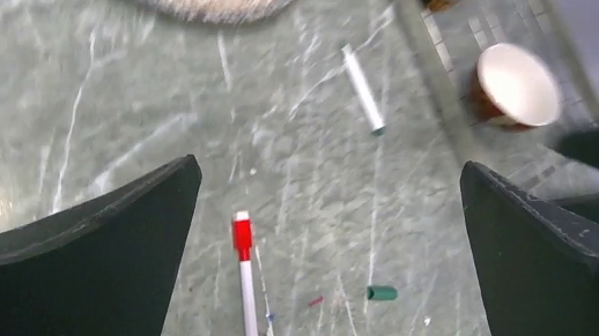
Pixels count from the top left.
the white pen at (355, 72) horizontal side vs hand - Right
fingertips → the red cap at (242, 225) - 254 mm
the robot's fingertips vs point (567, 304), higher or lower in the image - Higher
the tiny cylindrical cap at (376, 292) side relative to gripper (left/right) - Right
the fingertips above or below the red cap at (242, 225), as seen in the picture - Above
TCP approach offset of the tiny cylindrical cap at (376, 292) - 66 mm
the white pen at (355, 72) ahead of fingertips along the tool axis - 279 mm
